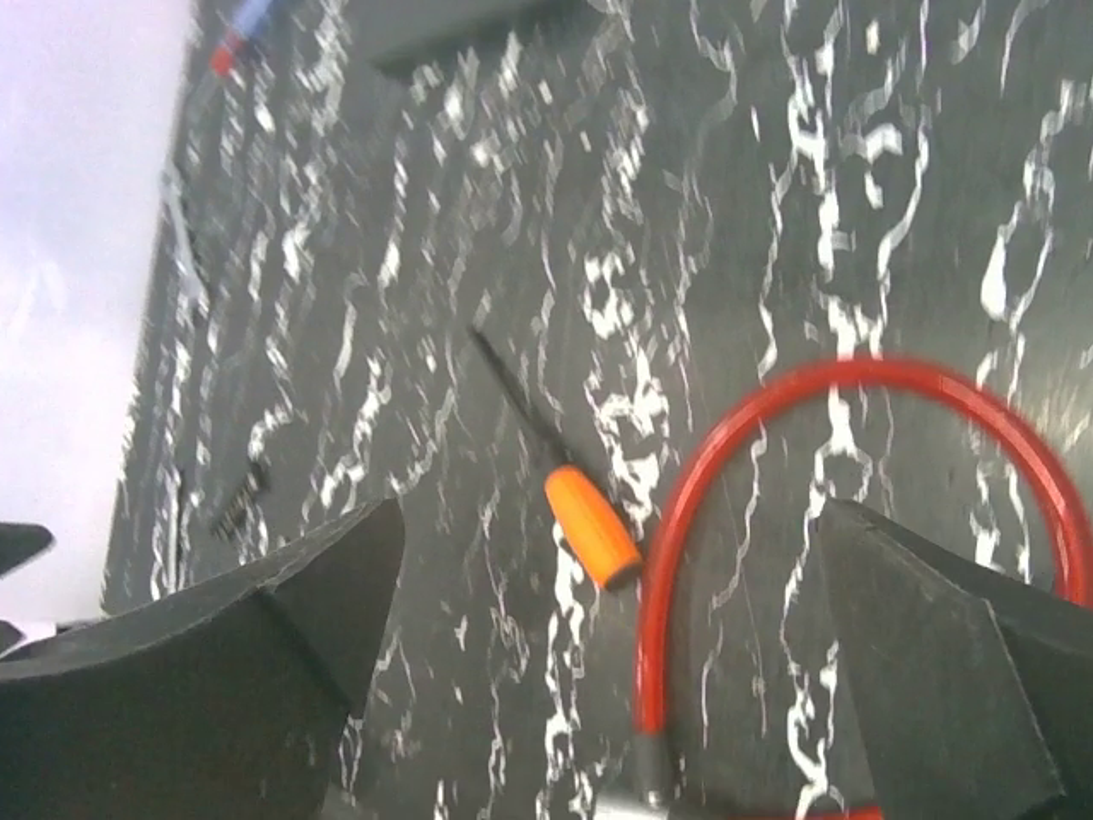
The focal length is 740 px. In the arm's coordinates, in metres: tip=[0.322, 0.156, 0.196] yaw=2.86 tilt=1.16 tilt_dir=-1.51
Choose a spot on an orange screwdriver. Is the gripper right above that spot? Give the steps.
Orange screwdriver: at (595, 530)
Spot straight below the gripper: (869, 522)
Offset right in the picture: about -0.118 m
Offset up in the picture: about -0.002 m
Picture right, in the arm's axes = (cos(yaw), sin(yaw)) = (cos(2.86), sin(2.86)) = (-0.961, 0.278)
Picture up, in the arm's axes = (-sin(yaw), cos(yaw)) = (-0.278, -0.961)
Move = offset right * picture right + offset up * picture up = -0.118 * (-0.961, 0.278) + (-0.002) * (-0.278, -0.961) = (0.114, -0.031) m
Goal = tip + move = (0.322, 0.156) + (0.114, -0.031) = (0.436, 0.125) m
Distance to move = sqrt(0.114^2 + (-0.031)^2) = 0.118 m
Lined up (within 0.02 m)? 0.118 >= 0.02, so no
